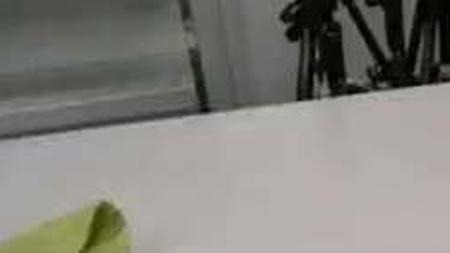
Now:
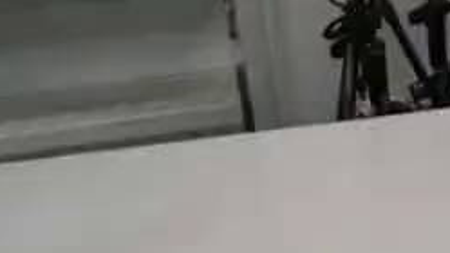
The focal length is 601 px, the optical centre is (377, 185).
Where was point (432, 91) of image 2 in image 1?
[390, 74]
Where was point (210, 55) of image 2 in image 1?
[162, 39]
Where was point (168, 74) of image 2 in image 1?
[122, 58]
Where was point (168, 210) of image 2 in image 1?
[119, 193]
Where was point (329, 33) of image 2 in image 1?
[286, 16]
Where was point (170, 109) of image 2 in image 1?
[123, 93]
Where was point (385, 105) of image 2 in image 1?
[343, 88]
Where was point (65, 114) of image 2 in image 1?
[13, 99]
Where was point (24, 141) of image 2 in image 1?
out of view
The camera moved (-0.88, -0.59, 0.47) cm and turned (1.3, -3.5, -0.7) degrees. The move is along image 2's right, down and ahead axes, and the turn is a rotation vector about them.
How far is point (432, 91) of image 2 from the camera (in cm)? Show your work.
Match in image 1: (390, 74)
Lens distortion: small
Without the rotation = (390, 74) rotated by (-1.3, 3.5, 0.7) degrees = (428, 88)
Disparity in x = 428 - 432 = -4 px, too small to triangulate
Estimated depth ≈ 128.4 cm
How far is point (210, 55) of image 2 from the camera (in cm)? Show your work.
Match in image 1: (162, 39)
Lens distortion: small
Without the rotation = (162, 39) rotated by (-1.3, 3.5, 0.7) degrees = (205, 54)
Disparity in x = 205 - 210 = -5 px, too small to triangulate
Estimated depth ≈ 146.2 cm
